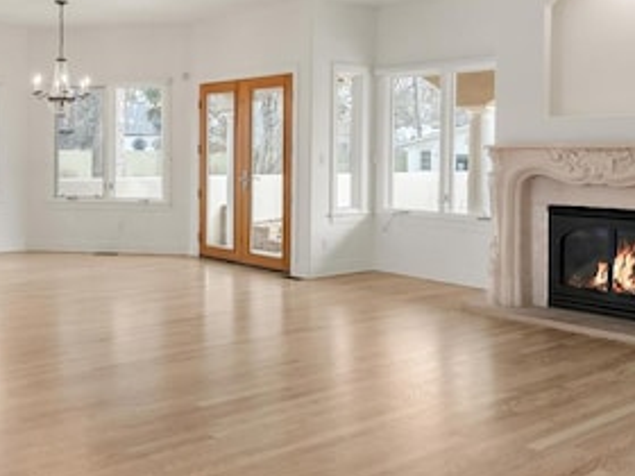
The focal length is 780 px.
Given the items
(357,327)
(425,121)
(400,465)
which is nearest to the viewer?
(400,465)

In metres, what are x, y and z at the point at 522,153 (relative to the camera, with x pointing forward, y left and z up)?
(6.85, -1.67, 0.73)

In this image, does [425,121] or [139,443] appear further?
[425,121]

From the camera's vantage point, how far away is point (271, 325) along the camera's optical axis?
6.06 m

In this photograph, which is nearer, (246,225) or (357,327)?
(357,327)

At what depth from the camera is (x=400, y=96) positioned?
8.72 metres

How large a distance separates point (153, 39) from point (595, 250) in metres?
5.72

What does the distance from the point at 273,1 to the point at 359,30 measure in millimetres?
1033

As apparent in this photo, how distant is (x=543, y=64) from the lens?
267 inches

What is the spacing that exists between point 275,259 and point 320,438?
16.7 feet

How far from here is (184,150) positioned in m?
9.65

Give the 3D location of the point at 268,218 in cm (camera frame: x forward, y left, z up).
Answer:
(887, 57, 23)

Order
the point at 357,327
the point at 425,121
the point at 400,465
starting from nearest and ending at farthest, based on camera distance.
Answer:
the point at 400,465 < the point at 357,327 < the point at 425,121

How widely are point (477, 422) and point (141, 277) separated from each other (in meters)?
4.74

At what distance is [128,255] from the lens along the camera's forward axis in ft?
31.9

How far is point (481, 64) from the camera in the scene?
7.87 metres

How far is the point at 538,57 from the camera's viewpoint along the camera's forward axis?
22.4 feet

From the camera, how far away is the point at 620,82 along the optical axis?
6638mm

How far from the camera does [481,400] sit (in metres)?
4.45

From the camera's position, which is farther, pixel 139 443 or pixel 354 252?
pixel 354 252

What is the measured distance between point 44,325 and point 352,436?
2946mm

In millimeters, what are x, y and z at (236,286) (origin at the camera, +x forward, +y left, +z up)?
(7735, 812, -473)

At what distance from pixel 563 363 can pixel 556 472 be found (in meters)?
1.91
